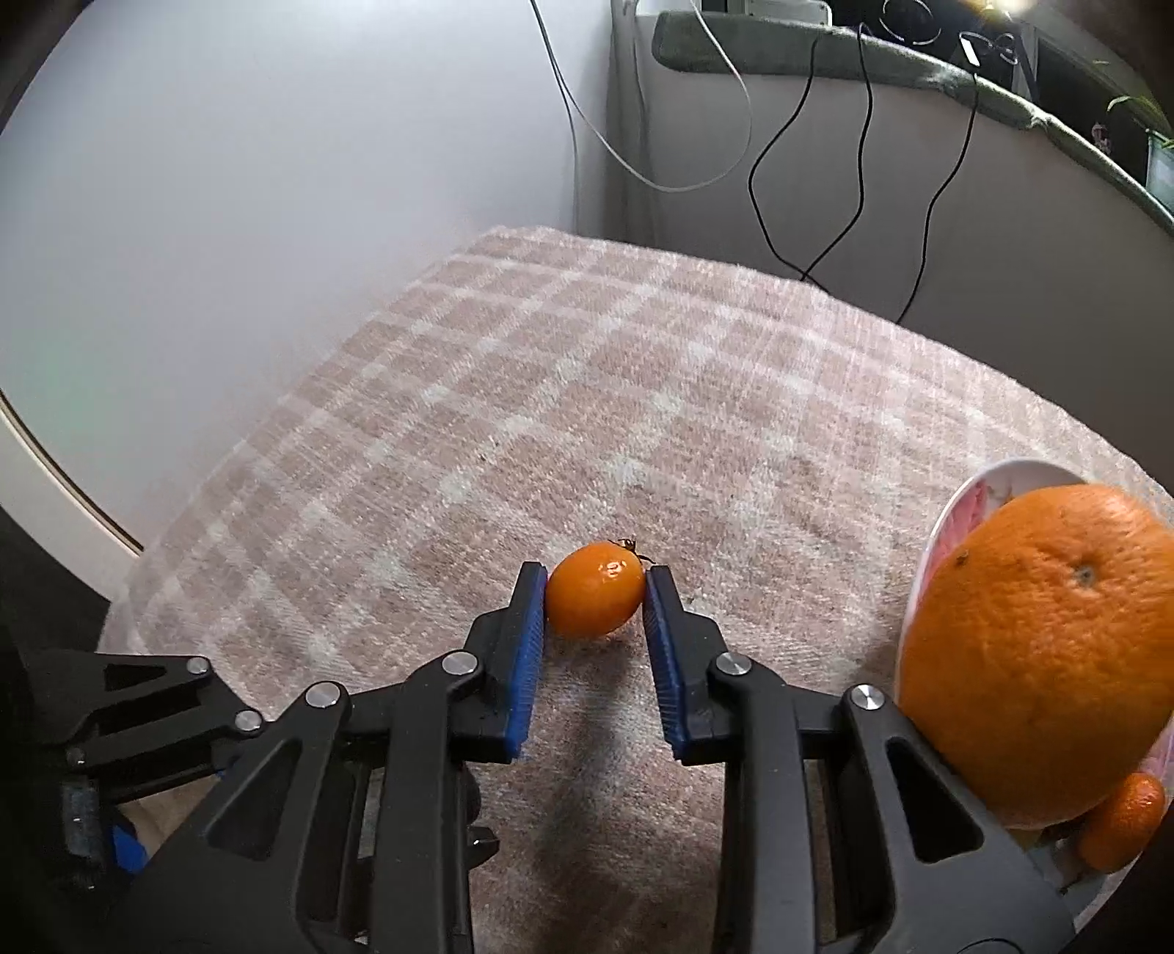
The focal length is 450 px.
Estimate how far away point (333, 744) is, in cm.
5.4
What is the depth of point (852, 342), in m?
0.203
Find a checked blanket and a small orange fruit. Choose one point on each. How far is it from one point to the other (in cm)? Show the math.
Checked blanket: pixel (587, 381), depth ≈ 19.5 cm
Small orange fruit: pixel (596, 597), depth ≈ 11.2 cm
Gap in the image plane ≈ 7.0 cm
Depth gap = 19.5 - 11.2 = 8.3 cm
Distance = sqrt(gap in the image plane^2 + depth gap^2) = sqrt(7.0^2 + 8.3^2) = 10.9 cm
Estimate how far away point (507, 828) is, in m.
0.091
